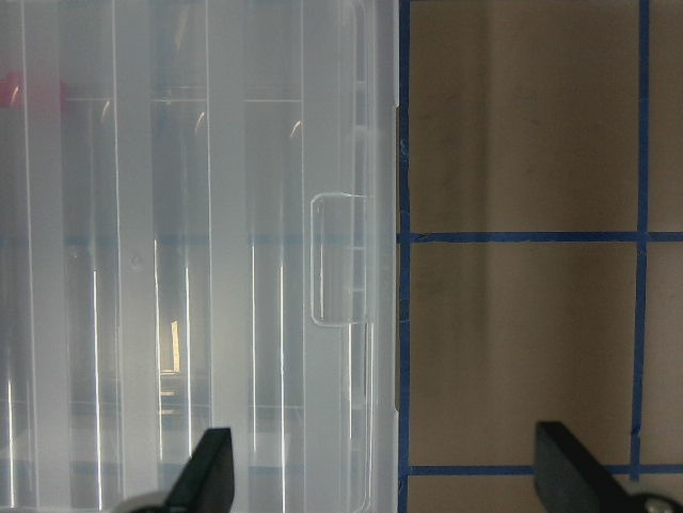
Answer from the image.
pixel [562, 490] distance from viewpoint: 127mm.
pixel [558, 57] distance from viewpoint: 487mm.
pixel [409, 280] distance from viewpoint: 500mm.
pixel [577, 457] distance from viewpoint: 122mm.
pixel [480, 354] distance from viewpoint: 504mm.
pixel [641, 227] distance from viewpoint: 496mm.
